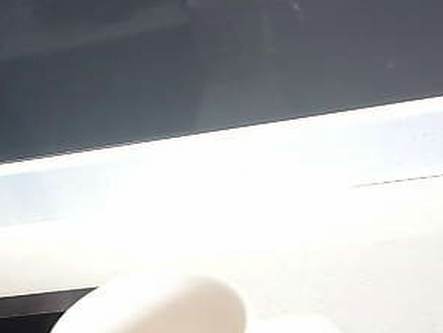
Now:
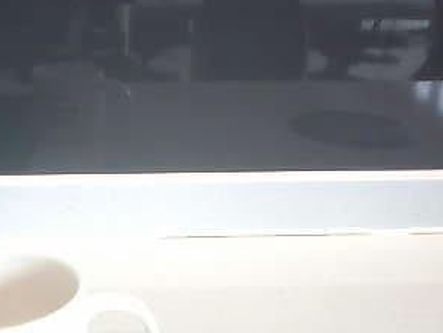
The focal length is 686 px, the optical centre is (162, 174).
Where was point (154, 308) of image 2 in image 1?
[354, 286]
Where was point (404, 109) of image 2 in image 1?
out of view
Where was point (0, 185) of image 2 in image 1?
[163, 151]
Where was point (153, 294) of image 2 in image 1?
[351, 266]
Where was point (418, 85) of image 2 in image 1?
out of view
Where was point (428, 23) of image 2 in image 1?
out of view
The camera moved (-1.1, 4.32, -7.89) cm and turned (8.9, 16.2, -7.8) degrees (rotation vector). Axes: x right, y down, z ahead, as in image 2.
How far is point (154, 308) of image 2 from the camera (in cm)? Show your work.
In image 1: (354, 286)
Lens distortion: small
With the camera's turn undone = (354, 286) rotated by (-8.9, -16.2, 7.8) degrees = (135, 406)
Parallax in y = 406 - 308 = 98 px
Pixels from centre = 406 - 174 = 232 px
Depth = (focal length · move down - pixels from centre · move ahead) / parallax = (686 · 4.32 - 232 · (-7.89)) / 98 = (2963.52 - (-1830.48)) / 98 = 4794 / 98 = 48.9 cm
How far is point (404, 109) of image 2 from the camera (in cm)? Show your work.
In image 1: out of view, so can't triangulate
Depth ≈ 60.1 cm
